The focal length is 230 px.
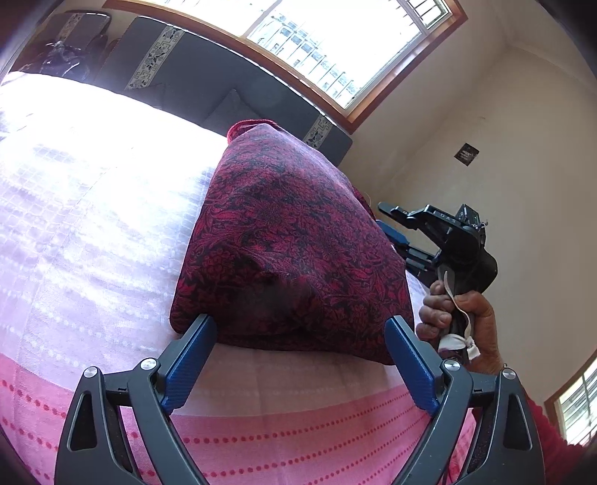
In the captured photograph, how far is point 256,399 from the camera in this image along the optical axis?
12.1cm

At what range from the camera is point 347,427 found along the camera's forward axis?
14.3cm

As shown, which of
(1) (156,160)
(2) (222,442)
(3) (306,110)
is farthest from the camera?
(3) (306,110)

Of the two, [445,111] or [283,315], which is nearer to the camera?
[283,315]

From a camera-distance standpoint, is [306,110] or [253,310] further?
[306,110]

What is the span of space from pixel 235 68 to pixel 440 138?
1697 mm

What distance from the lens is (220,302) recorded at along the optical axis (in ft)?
0.379

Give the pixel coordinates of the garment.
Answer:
[291, 257]

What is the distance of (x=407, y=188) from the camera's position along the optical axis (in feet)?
5.629

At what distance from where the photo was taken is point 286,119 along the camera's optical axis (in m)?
1.078

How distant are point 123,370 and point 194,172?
24.3 centimetres

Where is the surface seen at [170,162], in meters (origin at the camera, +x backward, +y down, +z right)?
(-0.235, -0.110, -0.159)

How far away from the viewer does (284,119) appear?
1.074 meters

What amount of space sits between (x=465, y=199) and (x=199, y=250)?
1808 mm

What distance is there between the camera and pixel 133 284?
118 mm

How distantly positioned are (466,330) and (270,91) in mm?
1231

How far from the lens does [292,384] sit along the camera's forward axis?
146 mm

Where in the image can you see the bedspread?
[86, 231]

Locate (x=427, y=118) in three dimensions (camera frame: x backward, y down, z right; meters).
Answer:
(-1.463, -1.118, 1.076)
